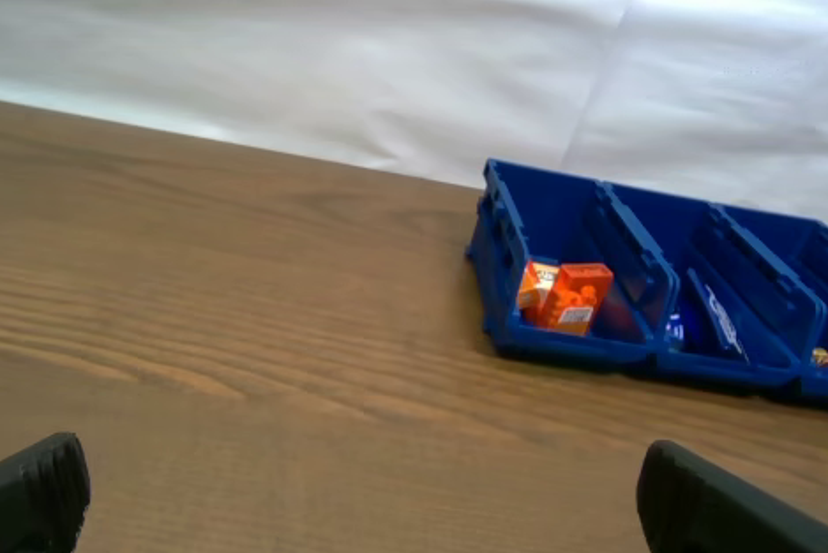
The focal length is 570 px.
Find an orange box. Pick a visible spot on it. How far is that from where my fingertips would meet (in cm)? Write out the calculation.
Where the fingertips would meet: at (352, 475), depth: about 9.6 cm
Orange box: at (581, 287), depth: about 37.9 cm
Ahead = object depth - fingertip depth = 37.9 - 9.6 = 28.3 cm
Right of the fingertips: about 15.3 cm
Down from the fingertips: about -2.0 cm
Distance = sqrt(ahead^2 + right^2 + down^2) = sqrt(28.3^2 + 15.3^2 + (-2.0)^2) = 32.2 cm
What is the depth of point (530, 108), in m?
0.563
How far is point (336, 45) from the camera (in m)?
0.545
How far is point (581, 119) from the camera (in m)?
0.566
